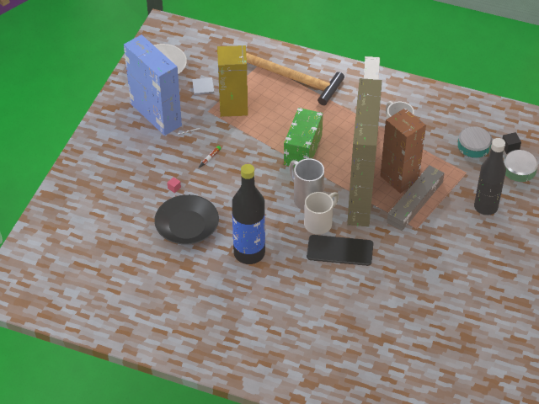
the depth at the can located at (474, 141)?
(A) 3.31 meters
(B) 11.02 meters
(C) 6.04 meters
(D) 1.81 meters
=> (A)
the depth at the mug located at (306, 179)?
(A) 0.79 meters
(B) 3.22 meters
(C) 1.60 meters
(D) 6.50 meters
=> (B)
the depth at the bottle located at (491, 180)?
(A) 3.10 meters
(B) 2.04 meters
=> (A)
